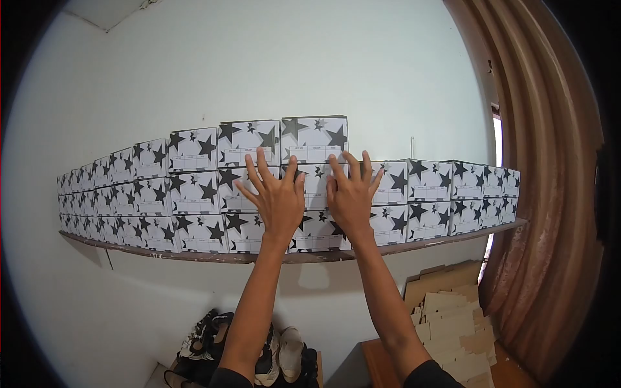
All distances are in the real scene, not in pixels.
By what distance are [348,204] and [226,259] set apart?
0.980 feet

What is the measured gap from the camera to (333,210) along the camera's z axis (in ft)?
1.229

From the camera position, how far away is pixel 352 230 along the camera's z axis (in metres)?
0.349

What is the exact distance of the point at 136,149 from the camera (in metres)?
0.403

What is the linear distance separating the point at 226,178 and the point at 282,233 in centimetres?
19.0

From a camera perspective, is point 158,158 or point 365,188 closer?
point 365,188

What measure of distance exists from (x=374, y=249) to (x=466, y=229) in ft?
1.178

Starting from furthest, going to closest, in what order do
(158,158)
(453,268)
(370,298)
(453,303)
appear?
(453,268) > (453,303) > (158,158) > (370,298)

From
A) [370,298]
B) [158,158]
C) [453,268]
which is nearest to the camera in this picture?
[370,298]

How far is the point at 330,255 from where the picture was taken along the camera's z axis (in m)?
0.433

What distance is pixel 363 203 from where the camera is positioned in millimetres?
363

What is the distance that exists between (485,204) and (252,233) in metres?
0.690

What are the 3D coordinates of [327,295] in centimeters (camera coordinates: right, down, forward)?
(9.9, 43.7, 78.2)

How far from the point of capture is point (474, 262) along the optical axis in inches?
29.37

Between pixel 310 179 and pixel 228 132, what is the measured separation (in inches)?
8.45

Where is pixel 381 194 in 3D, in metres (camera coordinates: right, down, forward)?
(0.175, -0.001, 0.433)

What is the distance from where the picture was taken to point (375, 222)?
44.6cm

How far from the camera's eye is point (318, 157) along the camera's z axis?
0.417 m

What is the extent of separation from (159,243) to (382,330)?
0.590 meters

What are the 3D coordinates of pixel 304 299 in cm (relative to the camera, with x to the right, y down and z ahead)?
(-0.3, 45.0, 77.4)

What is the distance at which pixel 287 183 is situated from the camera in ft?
1.207

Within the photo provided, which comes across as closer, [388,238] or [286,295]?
[388,238]
